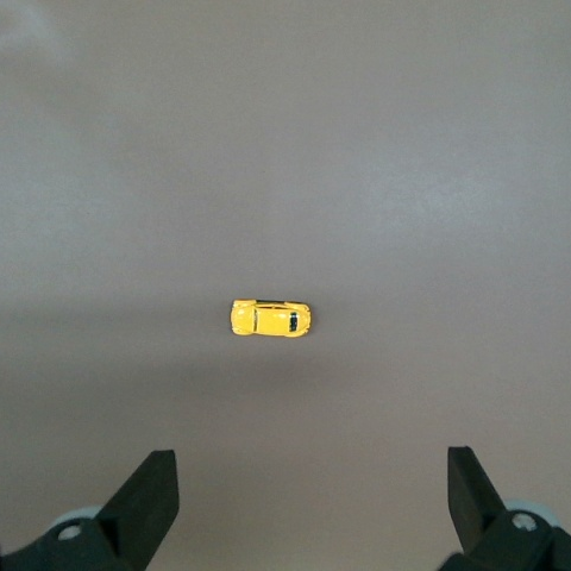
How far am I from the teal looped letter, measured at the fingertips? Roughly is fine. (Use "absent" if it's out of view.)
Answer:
absent
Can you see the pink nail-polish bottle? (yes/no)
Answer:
No
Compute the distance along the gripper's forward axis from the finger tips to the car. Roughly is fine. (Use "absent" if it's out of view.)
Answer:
433 mm
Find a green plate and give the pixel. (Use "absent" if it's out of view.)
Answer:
absent
